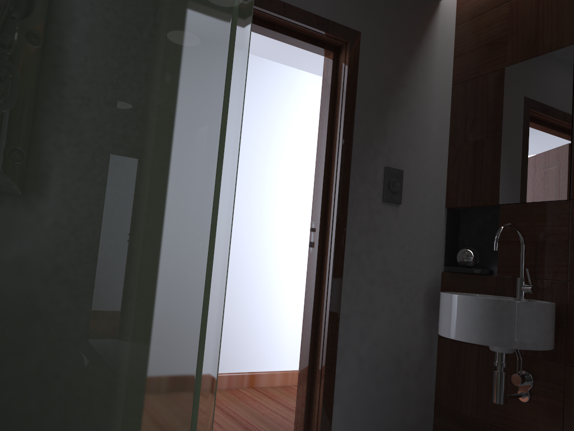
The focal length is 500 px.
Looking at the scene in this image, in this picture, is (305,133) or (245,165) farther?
(305,133)

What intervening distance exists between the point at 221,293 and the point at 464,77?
195 cm

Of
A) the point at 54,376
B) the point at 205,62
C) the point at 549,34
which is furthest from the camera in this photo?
the point at 549,34

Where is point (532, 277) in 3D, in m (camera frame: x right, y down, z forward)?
(1.01, 0.26, 2.05)

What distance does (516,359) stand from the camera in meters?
2.06

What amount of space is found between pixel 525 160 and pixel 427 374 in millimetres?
1088

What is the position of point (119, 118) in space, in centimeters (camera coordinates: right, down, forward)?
(-33, -19, 97)

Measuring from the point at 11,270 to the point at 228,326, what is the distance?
2803 millimetres

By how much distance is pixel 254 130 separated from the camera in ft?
12.3

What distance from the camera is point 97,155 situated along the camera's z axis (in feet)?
3.12

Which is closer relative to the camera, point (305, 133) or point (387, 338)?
point (387, 338)

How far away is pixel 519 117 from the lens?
86.2 inches

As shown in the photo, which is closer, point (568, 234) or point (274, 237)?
point (568, 234)

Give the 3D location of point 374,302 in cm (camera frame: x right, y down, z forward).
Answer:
(39, 39, 224)

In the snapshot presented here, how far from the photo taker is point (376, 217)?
2.27 meters

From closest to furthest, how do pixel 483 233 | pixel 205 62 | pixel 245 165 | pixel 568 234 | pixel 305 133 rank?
1. pixel 205 62
2. pixel 568 234
3. pixel 483 233
4. pixel 245 165
5. pixel 305 133

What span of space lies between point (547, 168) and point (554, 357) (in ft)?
2.47

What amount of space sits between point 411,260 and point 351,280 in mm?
369

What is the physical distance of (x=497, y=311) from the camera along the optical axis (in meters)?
1.75

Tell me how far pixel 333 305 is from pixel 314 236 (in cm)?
32

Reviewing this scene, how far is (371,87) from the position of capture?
2.28 meters

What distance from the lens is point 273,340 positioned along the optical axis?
376 cm

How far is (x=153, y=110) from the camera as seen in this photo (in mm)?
1009
